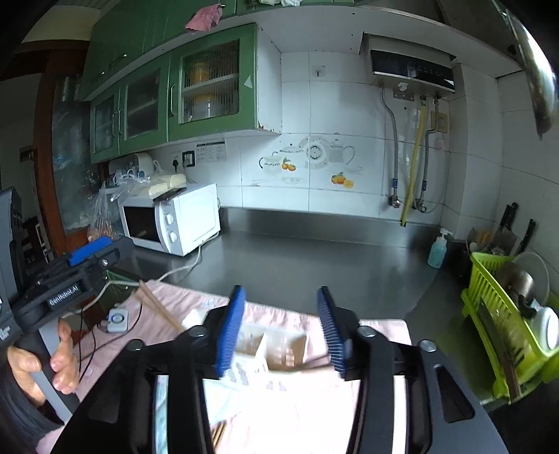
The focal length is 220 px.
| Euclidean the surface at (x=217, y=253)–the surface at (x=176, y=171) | 588 mm |
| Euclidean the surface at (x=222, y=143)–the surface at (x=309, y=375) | 1009 mm |
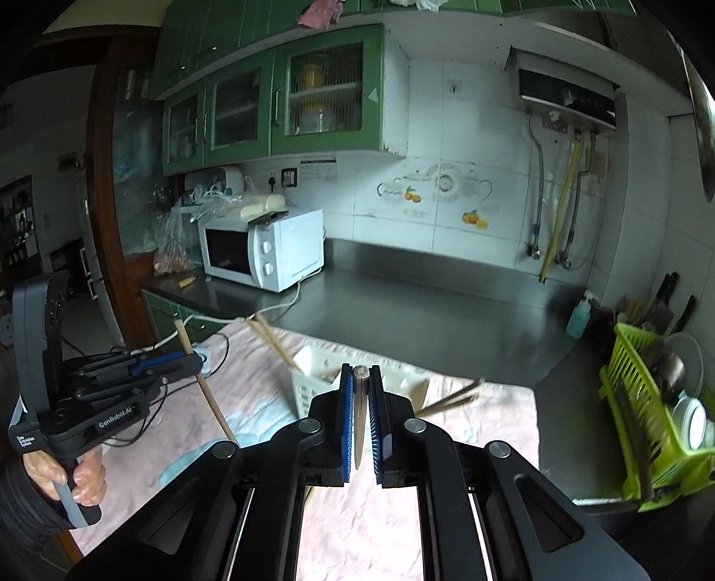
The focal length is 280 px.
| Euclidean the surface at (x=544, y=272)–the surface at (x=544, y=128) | 535 mm |
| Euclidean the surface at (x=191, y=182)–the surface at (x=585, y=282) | 1848 mm |
